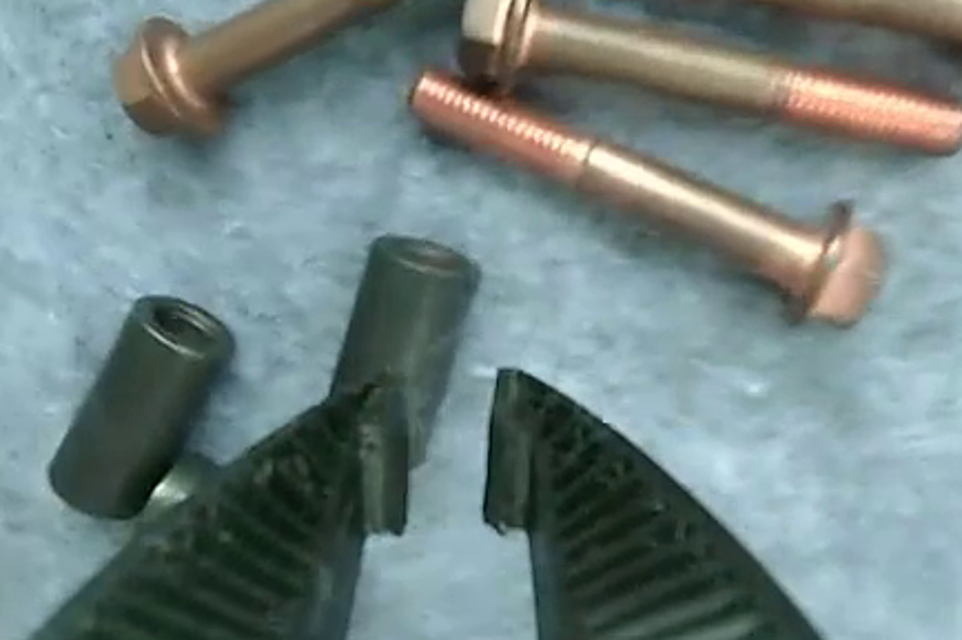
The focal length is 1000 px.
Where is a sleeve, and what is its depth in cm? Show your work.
Location: (406, 317)
Endpoints: (347, 333), (453, 364)
Span in the image = sqrt((453 - 347)**2 + (364 - 333)**2) = 110 px
True span ~ 1.8 cm
Distance = focal length * true span / span in the image = 1000 * 1.8 / 110 = 16.4 cm
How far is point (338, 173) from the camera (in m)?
0.165
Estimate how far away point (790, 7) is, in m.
0.145
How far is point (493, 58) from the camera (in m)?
0.145
